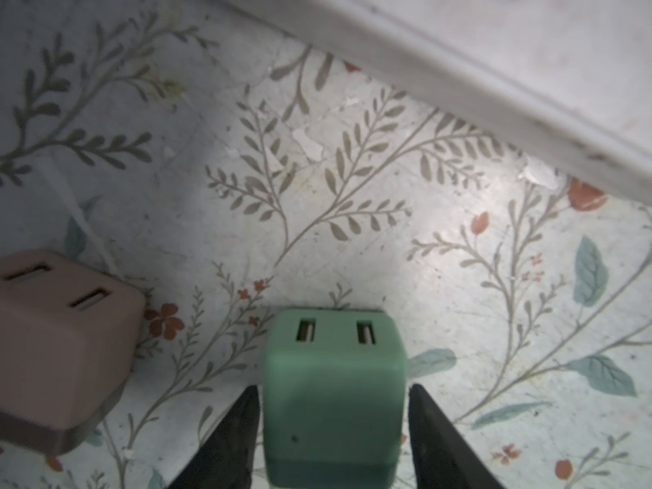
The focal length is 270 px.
So which is further, the green plug at (333,360) or pixel (200,418)?
pixel (200,418)
the depth at pixel (318,153)?
around 3.2 in
Pick the nearer of pixel (481,19) and pixel (38,385).
pixel (481,19)
camera to pixel (519,282) distance pls
around 3.5 in
i need the depth for pixel (190,199)
around 3.4 in
